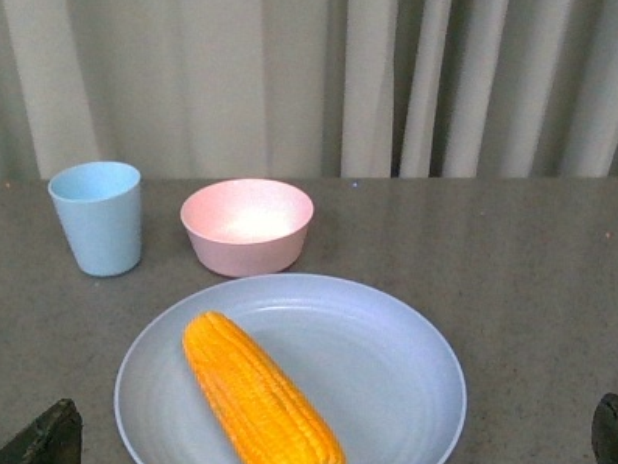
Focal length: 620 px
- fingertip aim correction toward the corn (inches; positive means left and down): 0, 7
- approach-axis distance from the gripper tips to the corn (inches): 7
